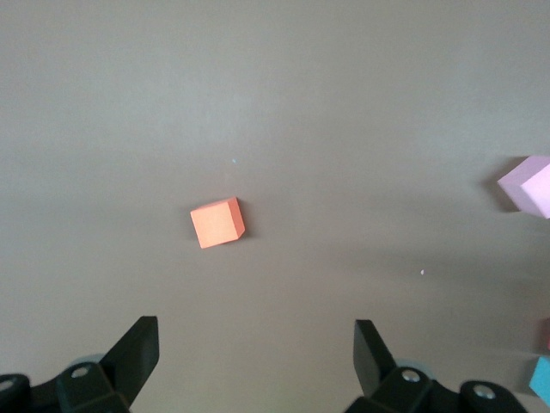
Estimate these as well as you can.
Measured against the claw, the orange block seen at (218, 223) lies left.
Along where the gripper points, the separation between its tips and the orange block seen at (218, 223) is 34.8 centimeters.
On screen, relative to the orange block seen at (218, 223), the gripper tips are lower.
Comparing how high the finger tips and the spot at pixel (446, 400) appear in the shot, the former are higher.
